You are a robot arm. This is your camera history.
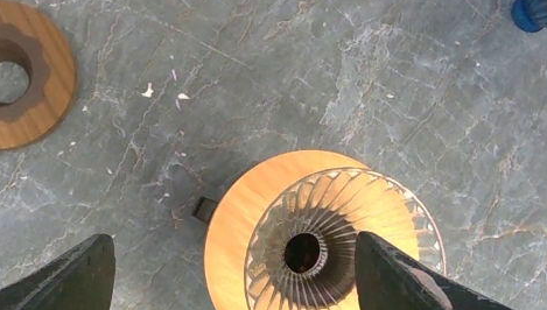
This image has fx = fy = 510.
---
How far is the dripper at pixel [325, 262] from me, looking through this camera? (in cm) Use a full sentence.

Measured from the camera, the dripper at pixel [325, 262] is 29.4 centimetres away.

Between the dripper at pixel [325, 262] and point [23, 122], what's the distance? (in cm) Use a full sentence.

The dripper at pixel [325, 262] and point [23, 122] sit about 21.1 centimetres from each other.

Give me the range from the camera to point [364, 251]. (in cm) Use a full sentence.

From the viewpoint of this photo, point [364, 251] is 13.7 centimetres away.

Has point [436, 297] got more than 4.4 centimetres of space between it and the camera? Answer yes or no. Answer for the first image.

yes

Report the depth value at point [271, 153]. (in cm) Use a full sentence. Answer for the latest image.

Point [271, 153] appears at a camera distance of 37.6 centimetres.

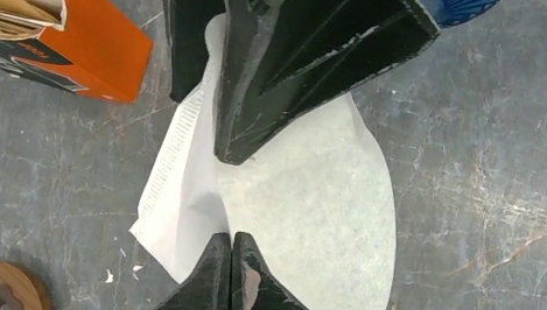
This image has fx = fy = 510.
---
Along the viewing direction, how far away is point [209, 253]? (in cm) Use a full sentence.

Point [209, 253] sits 12.1 centimetres from the camera.

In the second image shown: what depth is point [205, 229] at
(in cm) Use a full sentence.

Seen from the camera, point [205, 229] lies at a depth of 18.3 centimetres.

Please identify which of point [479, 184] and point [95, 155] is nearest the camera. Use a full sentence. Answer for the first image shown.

Of the two, point [479, 184] and point [95, 155], the one nearest the camera is point [95, 155].

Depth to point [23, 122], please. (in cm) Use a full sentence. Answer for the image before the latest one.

Relative to the camera, point [23, 122] sits at a depth of 31.8 centimetres.

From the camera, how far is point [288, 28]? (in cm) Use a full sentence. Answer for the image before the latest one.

Relative to the camera, point [288, 28] sits at a depth of 39.0 centimetres.

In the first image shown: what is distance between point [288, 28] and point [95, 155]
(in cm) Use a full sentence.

The vector from point [288, 28] to point [95, 155] has a length of 17.2 centimetres.

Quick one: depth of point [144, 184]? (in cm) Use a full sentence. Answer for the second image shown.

Point [144, 184] appears at a camera distance of 39.9 centimetres.

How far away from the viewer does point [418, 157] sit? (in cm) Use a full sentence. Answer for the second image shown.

The z-distance from the camera to point [418, 157] is 36.3 centimetres.

